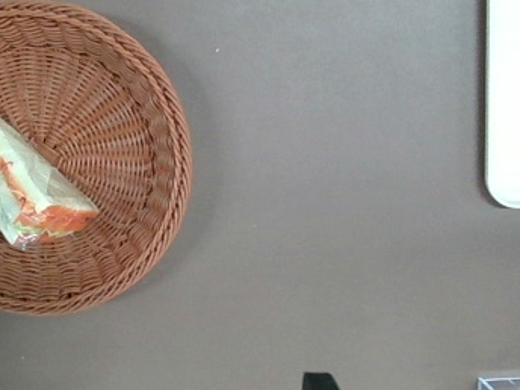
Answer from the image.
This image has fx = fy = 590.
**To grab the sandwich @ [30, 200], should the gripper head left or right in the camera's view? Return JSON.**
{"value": "left"}

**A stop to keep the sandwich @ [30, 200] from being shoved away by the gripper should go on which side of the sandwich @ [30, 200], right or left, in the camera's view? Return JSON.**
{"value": "left"}

